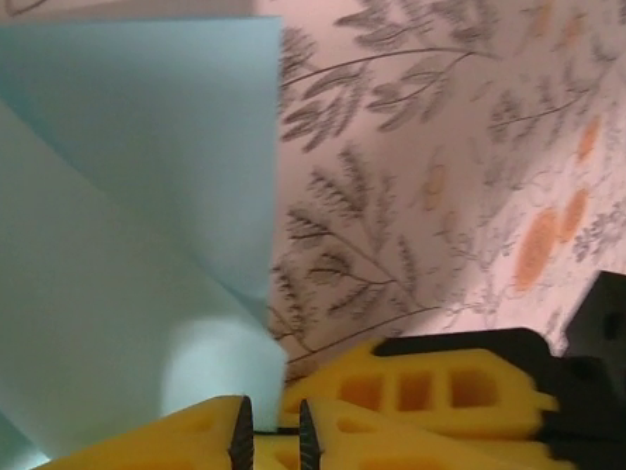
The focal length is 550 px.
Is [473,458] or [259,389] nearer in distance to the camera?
[473,458]

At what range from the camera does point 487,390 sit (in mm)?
122

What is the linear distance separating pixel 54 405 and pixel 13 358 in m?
0.013

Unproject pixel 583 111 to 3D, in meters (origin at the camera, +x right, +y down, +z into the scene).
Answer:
(0.112, -0.051, 0.235)

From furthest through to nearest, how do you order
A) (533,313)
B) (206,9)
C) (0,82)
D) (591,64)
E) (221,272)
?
1. (533,313)
2. (591,64)
3. (221,272)
4. (206,9)
5. (0,82)

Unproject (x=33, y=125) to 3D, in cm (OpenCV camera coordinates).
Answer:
(-3.8, -1.5, 7.0)

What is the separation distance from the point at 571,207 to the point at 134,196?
0.763 ft

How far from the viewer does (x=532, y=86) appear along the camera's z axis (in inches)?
7.45

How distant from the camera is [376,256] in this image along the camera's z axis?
0.149m

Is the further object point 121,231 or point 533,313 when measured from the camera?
point 533,313

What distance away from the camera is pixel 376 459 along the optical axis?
2.79 inches

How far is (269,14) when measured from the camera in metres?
0.096

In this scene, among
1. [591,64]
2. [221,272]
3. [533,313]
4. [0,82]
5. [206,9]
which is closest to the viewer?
[0,82]

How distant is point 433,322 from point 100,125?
0.141 meters

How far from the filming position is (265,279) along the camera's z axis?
11.7cm

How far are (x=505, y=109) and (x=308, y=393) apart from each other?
11.2 centimetres

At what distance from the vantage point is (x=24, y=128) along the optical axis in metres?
0.069

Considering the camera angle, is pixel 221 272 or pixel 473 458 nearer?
pixel 473 458

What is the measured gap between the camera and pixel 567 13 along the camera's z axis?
0.629 feet

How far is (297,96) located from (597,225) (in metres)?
0.257

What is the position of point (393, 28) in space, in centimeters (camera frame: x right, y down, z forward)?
(1.8, -4.6, 12.3)

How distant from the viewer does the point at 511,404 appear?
0.115 metres

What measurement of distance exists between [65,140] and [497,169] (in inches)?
5.90
